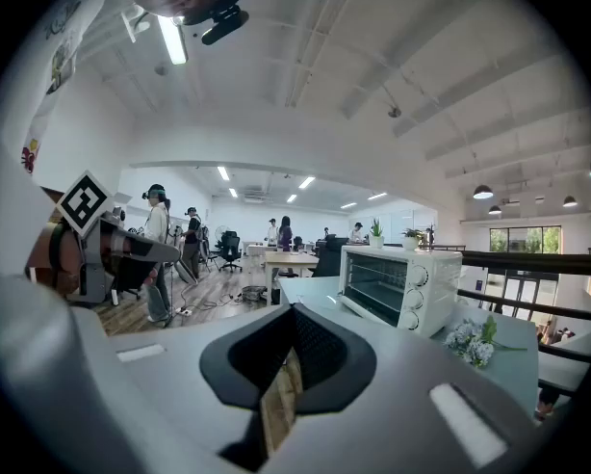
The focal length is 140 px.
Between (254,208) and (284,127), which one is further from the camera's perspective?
(254,208)

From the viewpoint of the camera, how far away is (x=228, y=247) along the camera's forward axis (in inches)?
145.98

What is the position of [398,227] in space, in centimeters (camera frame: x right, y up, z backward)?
(355.4, 30.2, -436.3)

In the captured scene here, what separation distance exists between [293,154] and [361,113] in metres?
1.75

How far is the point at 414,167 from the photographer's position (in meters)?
2.98

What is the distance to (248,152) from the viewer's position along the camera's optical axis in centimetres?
198.8

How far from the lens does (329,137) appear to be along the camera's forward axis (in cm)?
230.5

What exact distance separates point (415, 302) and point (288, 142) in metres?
2.56

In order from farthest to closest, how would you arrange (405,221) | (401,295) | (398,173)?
(405,221), (398,173), (401,295)

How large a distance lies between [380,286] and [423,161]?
4.63 metres

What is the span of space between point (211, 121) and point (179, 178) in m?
2.52

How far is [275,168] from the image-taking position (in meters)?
2.20

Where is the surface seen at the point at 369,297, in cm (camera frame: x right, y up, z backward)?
(29.0, -23.9, -51.6)

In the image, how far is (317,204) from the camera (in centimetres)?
504.5

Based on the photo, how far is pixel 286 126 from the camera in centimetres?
207.8

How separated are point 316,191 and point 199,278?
4.36m

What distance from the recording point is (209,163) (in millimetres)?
1915

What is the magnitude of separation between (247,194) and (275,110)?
325.8cm

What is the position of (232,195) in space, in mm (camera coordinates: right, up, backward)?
(-2221, 1470, -4765)

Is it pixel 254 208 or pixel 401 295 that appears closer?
pixel 401 295

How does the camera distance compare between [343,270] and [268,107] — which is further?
[268,107]

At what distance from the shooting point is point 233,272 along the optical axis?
3.83 m

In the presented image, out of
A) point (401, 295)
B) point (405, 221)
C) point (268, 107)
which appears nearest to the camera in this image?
point (401, 295)
